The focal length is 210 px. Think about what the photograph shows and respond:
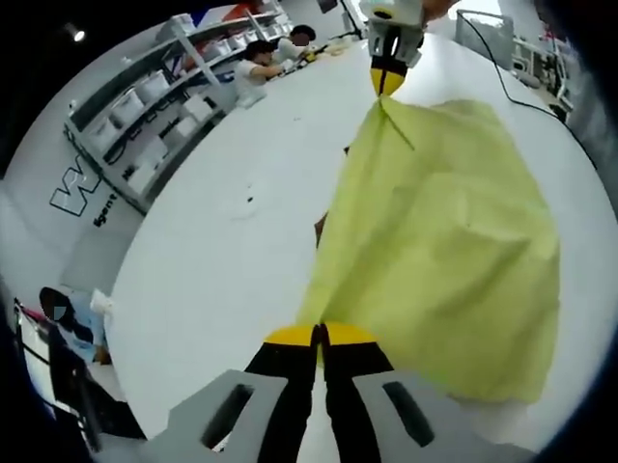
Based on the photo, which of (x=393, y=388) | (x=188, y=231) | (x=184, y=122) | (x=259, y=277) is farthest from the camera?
(x=184, y=122)

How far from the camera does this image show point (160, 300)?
0.261 m

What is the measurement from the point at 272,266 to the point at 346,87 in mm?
468

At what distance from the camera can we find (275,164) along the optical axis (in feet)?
1.031

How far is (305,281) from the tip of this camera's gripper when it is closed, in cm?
5.5

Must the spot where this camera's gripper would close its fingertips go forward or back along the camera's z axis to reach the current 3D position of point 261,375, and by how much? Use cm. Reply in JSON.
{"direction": "back", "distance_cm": 6.7}

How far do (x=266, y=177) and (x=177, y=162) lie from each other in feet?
7.542

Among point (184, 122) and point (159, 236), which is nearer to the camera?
point (159, 236)

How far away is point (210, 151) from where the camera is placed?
0.558m

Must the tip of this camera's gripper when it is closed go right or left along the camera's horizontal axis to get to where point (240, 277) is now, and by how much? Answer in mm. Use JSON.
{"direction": "left", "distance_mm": 77}

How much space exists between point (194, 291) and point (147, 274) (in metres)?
0.226

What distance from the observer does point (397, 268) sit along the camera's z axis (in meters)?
0.132

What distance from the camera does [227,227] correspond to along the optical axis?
0.275 m

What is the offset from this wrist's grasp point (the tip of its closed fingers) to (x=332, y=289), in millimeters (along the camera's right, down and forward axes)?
(16, -11, 9)

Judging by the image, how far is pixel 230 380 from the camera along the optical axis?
0.170 feet

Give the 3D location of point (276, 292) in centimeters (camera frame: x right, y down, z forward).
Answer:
(-3.4, 5.7, 18.4)

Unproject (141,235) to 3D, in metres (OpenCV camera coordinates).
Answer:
(-0.555, 0.015, 0.493)

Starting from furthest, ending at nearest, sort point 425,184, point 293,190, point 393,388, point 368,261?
point 293,190 → point 425,184 → point 368,261 → point 393,388

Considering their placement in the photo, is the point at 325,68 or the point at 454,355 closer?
the point at 454,355

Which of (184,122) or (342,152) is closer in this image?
(342,152)

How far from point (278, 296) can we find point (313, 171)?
16.4cm

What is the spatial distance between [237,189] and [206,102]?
222.2 centimetres

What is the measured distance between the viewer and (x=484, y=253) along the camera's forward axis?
10.6 centimetres

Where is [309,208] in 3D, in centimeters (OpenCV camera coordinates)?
(-0.4, -2.5, 22.5)

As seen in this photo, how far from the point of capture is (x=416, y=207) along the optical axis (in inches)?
6.01

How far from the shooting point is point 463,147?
0.547 feet

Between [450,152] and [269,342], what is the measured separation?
0.230 metres
